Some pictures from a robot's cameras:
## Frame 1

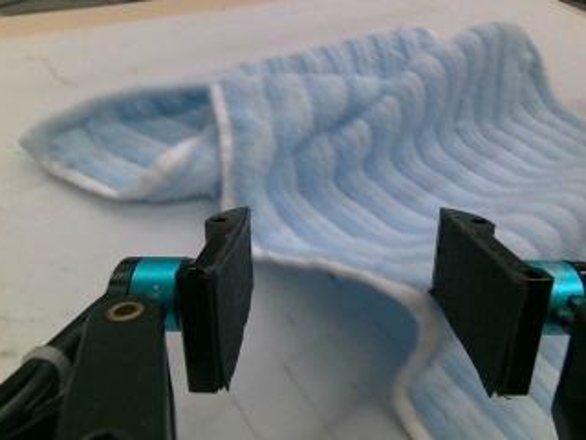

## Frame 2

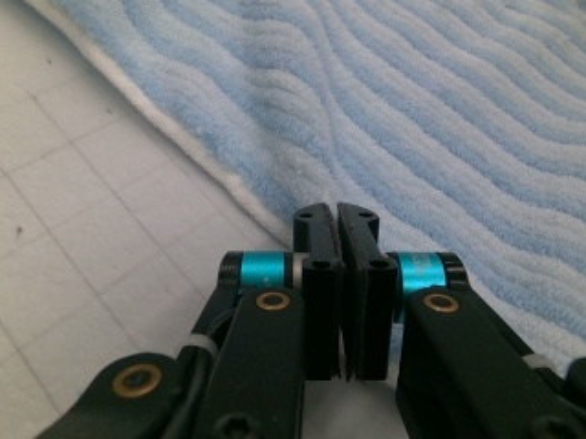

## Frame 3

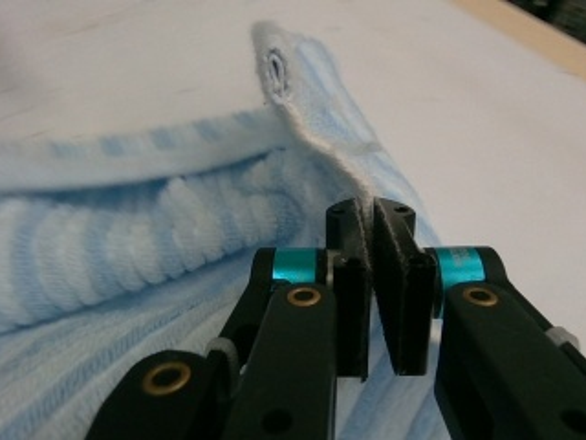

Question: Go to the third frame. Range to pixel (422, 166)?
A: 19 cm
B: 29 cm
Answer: A

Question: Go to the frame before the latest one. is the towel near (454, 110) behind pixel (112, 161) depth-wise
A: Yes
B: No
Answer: A

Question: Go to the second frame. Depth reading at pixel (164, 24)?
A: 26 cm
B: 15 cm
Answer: B

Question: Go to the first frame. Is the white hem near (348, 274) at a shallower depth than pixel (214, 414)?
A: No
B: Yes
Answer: A

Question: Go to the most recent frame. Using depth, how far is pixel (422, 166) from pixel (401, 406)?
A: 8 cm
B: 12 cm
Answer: B

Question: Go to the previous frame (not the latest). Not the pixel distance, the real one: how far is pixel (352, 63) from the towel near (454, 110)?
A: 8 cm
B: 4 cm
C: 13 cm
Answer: B

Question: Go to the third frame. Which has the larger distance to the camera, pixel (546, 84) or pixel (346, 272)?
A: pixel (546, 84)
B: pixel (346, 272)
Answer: A

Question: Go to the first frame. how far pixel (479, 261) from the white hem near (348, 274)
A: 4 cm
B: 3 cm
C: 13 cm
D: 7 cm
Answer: D

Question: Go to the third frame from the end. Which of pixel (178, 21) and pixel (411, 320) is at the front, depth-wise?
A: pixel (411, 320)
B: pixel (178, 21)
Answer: A

